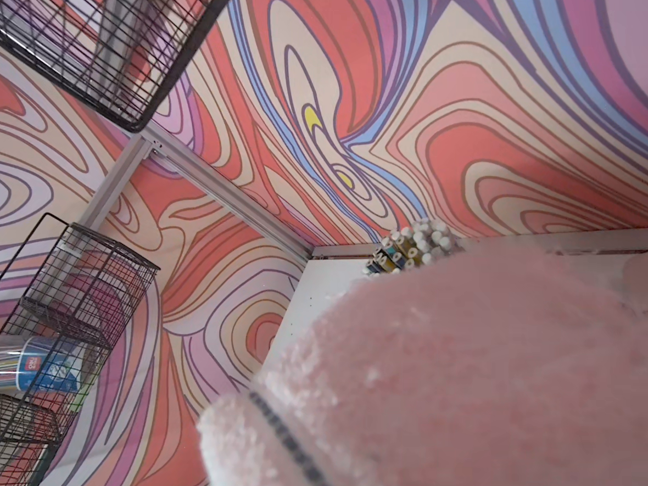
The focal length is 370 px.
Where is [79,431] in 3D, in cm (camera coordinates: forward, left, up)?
(56.6, 40.1, -28.7)

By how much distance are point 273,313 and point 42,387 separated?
0.43 meters

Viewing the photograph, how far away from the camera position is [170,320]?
2.155ft

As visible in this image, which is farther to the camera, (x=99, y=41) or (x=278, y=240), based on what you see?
(x=278, y=240)

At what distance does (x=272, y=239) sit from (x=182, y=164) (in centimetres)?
23.0

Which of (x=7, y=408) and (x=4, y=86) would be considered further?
(x=4, y=86)

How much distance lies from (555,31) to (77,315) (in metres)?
0.66

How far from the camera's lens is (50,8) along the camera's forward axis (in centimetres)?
46.1

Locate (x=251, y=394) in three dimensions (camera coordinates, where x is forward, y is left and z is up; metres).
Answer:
(0.065, 0.013, -0.025)

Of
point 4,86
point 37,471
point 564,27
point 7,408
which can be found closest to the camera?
point 564,27

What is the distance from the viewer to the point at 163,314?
65.1 cm

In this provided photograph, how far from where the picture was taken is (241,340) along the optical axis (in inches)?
29.03

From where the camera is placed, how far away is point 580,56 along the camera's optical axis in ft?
0.91

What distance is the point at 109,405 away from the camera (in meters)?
0.59

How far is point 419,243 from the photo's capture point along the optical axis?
0.848 feet

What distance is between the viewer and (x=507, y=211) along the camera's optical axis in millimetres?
437

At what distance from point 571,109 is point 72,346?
1.893ft

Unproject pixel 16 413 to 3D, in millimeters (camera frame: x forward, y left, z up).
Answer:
(471, 425, -219)

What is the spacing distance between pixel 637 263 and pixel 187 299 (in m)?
0.63

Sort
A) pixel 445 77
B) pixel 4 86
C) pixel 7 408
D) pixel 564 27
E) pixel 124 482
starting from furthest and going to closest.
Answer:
pixel 124 482, pixel 4 86, pixel 7 408, pixel 445 77, pixel 564 27

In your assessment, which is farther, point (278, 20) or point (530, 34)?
point (278, 20)

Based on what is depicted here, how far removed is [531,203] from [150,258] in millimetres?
584

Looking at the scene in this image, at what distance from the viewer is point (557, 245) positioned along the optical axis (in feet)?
1.37
